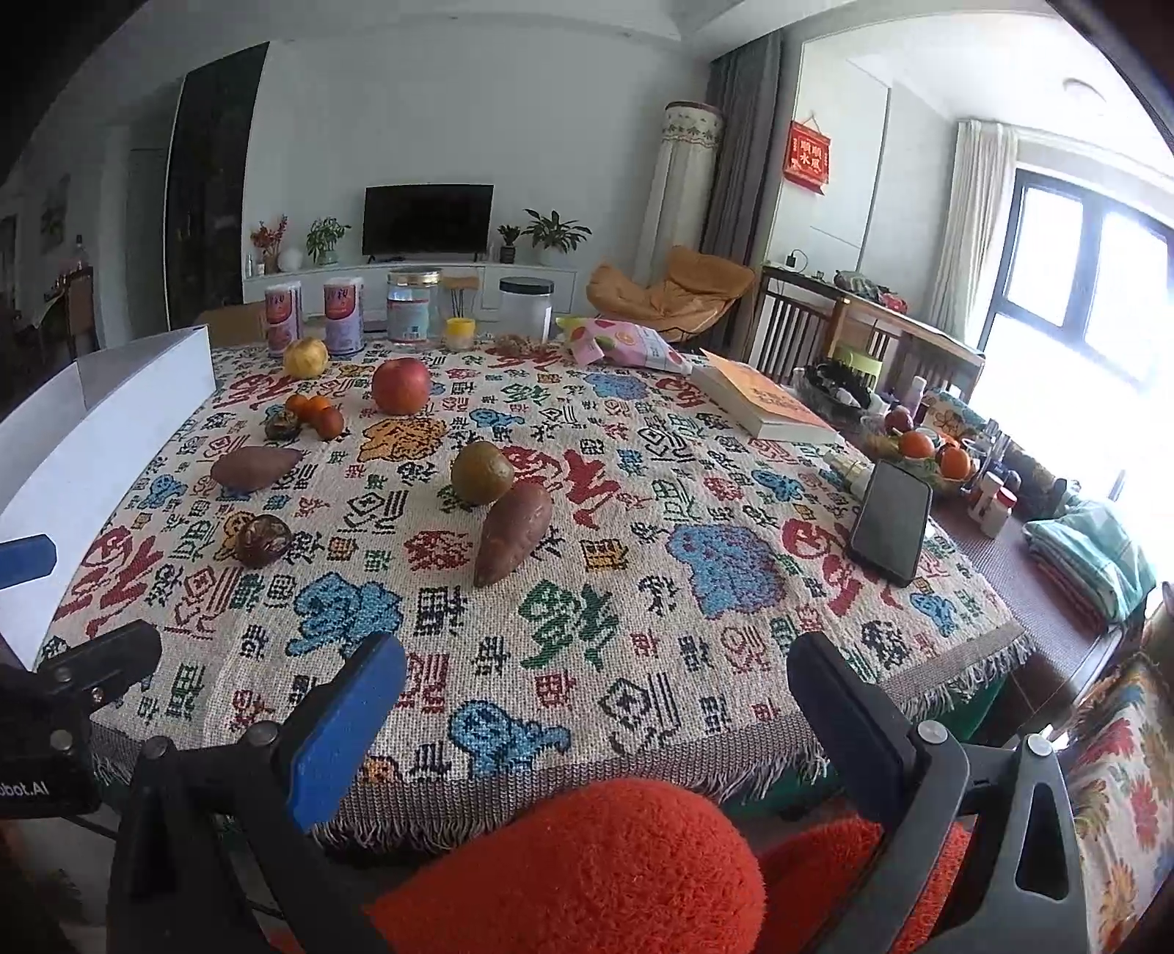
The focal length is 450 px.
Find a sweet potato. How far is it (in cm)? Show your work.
Pixel: (519, 518)
Endpoints: (486, 519), (530, 552)
Span in pixels = √((530 - 486)² + (552 - 519)²) = 55 px
Physical span ≈ 3.6 cm
Distance from the camera = focal length × physical span / span in pixels = 450 × 3.6 / 55 = 29.5 cm
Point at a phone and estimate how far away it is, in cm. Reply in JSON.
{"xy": [886, 538], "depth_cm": 35.8}
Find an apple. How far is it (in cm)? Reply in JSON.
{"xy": [401, 385], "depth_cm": 41.8}
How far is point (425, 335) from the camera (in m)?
0.614
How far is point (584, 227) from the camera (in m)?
2.600
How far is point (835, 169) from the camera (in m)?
1.852
